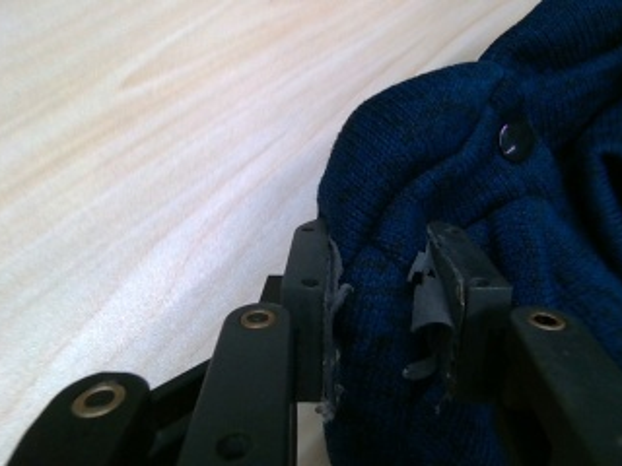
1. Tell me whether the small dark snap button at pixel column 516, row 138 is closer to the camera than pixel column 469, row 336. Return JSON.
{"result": false}
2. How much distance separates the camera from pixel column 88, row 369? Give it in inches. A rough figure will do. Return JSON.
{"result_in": 5}
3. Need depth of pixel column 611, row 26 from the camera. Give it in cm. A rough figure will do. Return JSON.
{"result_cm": 10}
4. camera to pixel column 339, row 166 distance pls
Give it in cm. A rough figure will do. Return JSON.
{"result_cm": 9}
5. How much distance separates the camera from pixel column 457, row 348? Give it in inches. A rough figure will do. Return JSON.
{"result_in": 3}
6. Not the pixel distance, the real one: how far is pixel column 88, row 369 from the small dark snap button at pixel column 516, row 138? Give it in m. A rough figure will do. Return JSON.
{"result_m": 0.13}
